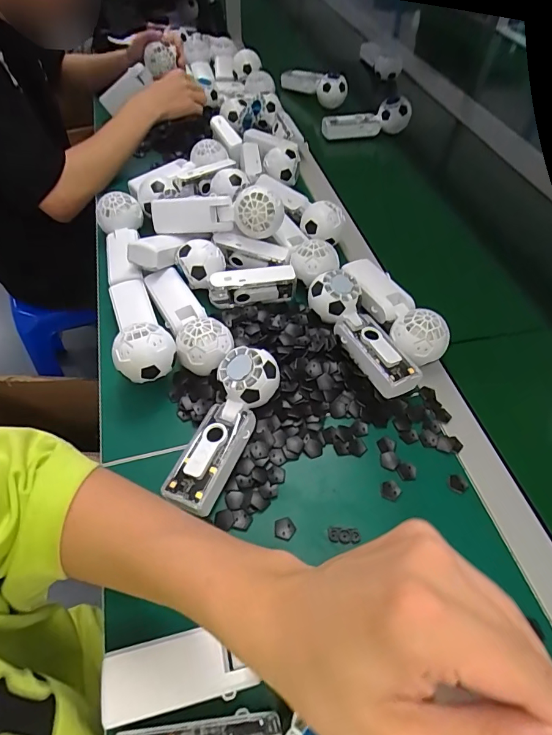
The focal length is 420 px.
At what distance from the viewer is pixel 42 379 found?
3.111ft

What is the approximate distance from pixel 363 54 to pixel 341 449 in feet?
3.50

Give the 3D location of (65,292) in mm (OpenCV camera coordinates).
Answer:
(-555, -198, 1116)

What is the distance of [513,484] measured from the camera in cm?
41.3

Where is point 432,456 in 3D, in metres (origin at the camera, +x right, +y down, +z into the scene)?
(0.158, 0.090, 0.427)

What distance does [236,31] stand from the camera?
114.7 centimetres

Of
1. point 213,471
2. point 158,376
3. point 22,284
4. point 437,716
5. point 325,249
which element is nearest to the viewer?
point 437,716

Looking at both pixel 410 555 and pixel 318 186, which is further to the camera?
pixel 318 186

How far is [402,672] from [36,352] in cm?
159.5

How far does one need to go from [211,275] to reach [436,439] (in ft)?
1.05

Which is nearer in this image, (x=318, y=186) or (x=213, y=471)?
(x=213, y=471)

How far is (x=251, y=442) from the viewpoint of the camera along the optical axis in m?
0.43

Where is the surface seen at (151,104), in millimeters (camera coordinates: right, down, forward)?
(-208, -439, 706)

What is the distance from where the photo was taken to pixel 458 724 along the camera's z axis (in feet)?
0.47

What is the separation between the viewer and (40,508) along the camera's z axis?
0.28 meters

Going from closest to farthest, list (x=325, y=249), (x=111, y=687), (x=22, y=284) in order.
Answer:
(x=111, y=687), (x=325, y=249), (x=22, y=284)

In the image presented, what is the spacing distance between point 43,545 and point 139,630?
11.9 cm

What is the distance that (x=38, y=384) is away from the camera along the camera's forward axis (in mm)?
946

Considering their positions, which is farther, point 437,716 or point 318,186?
point 318,186

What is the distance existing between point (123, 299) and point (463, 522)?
0.46 meters

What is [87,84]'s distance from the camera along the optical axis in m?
0.95

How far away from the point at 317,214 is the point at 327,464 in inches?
13.33

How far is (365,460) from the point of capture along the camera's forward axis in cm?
42.7
